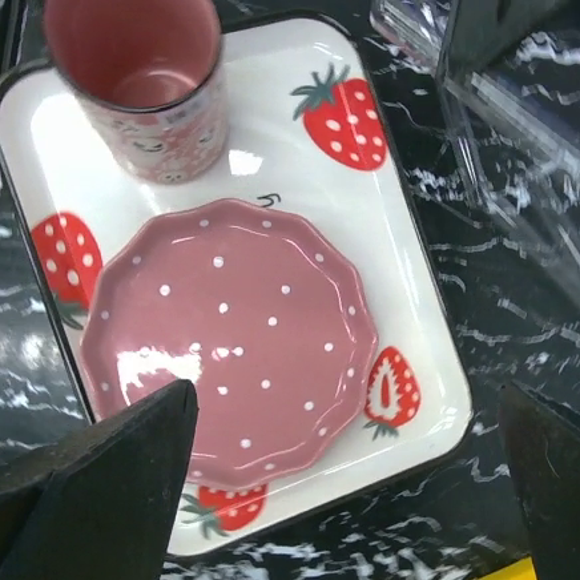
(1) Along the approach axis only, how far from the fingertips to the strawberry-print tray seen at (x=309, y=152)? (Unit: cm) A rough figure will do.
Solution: 27 cm
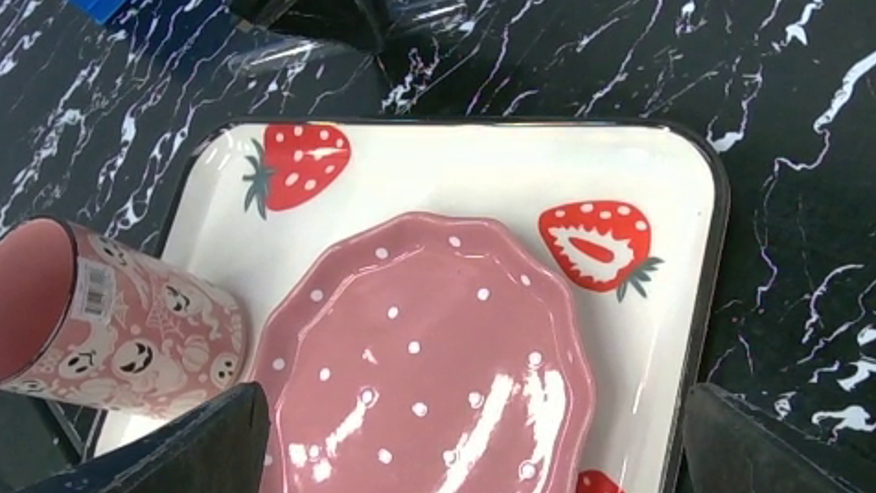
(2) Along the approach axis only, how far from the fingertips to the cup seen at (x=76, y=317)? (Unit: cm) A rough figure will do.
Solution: 13 cm
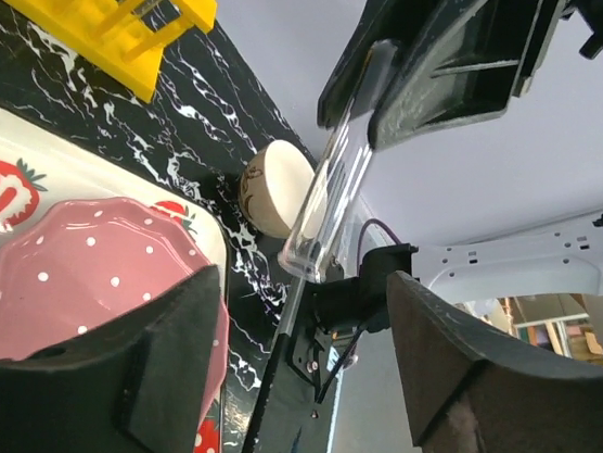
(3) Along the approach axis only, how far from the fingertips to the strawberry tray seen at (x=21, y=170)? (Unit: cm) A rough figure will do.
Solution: 14 cm
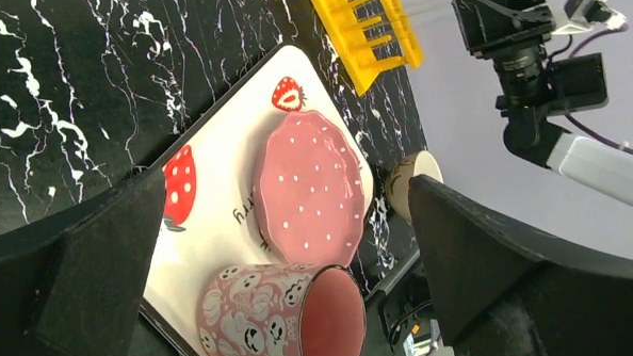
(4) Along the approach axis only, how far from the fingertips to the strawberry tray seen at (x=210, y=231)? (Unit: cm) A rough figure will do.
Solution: 9 cm
